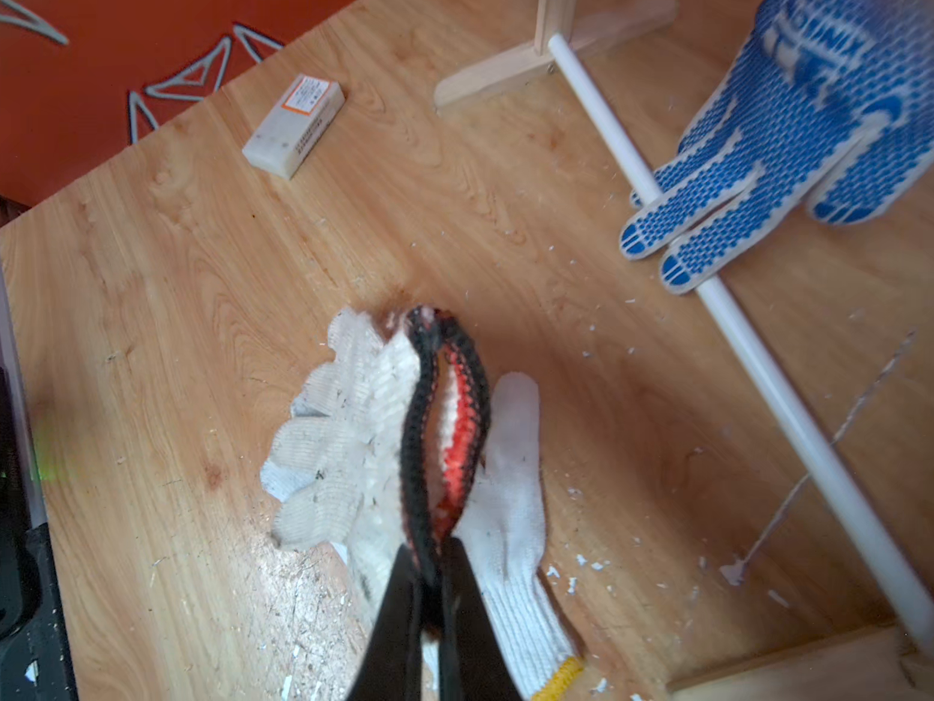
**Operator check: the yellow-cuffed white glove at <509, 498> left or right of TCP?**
Right!

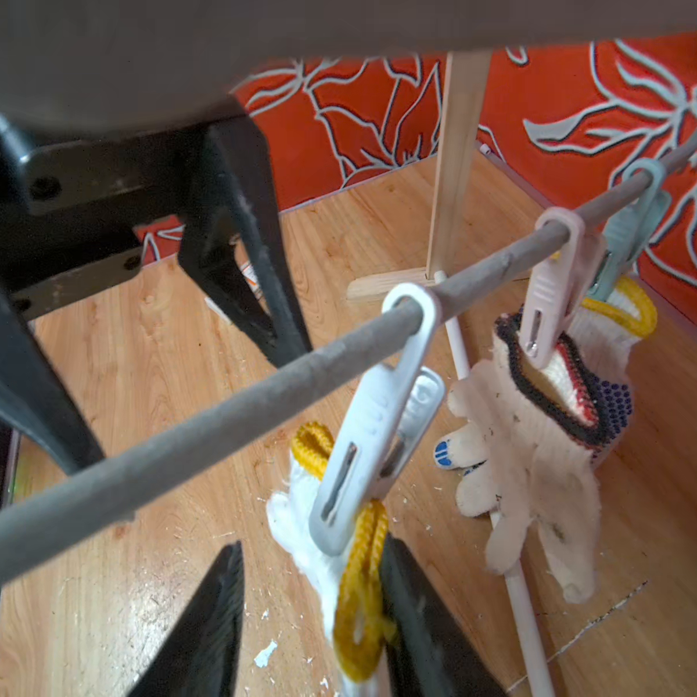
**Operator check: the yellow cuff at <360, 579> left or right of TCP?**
Right!

